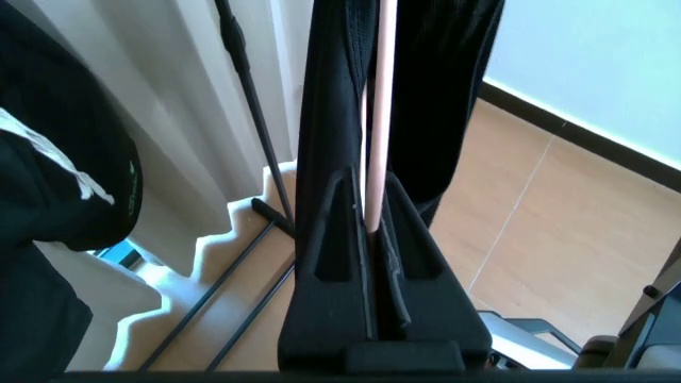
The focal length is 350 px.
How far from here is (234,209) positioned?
123.7 centimetres

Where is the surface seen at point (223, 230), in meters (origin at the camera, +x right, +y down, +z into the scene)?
(-0.388, 0.130, 1.171)

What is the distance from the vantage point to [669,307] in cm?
30.4

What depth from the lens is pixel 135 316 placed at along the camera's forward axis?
3.515 feet

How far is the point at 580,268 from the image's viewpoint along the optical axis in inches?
43.59

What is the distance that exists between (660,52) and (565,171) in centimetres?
44.7

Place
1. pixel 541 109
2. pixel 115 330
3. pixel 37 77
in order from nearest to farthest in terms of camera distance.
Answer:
pixel 37 77 → pixel 115 330 → pixel 541 109

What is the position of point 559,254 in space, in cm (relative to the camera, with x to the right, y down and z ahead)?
(73.2, 20.9, 113.5)

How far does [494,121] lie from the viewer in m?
1.43

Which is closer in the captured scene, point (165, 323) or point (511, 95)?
point (165, 323)

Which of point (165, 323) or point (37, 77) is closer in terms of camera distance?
point (37, 77)

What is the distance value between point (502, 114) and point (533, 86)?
152 mm

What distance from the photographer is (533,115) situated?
4.561ft

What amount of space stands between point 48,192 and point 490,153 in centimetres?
134.7

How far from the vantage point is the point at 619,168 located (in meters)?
1.29

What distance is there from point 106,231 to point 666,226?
5.278 ft

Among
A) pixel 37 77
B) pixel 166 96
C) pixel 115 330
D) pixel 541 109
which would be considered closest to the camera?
pixel 37 77

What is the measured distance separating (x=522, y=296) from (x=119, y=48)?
1.21 meters

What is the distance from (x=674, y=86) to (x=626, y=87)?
0.12m

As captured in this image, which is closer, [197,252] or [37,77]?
[37,77]

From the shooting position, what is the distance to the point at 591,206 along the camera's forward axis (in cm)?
121.6

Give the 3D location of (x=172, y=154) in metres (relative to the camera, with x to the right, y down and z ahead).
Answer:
(-0.383, -0.086, 0.796)

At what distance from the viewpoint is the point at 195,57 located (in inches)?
27.39
